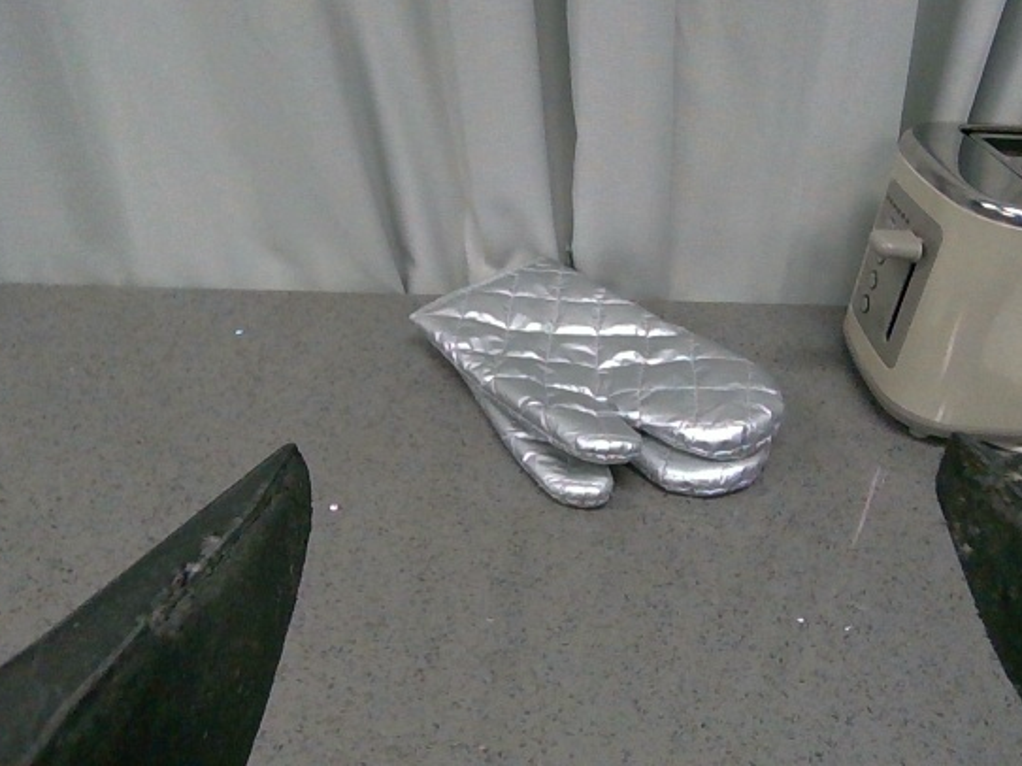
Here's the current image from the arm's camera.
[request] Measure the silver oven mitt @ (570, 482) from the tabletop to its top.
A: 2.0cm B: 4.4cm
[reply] A
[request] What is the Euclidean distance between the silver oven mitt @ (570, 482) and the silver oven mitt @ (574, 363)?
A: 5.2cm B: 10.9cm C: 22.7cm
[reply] B
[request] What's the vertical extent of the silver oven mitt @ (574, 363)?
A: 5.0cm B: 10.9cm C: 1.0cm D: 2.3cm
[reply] A
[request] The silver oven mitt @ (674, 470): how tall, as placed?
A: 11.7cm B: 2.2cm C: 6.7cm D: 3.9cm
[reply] B
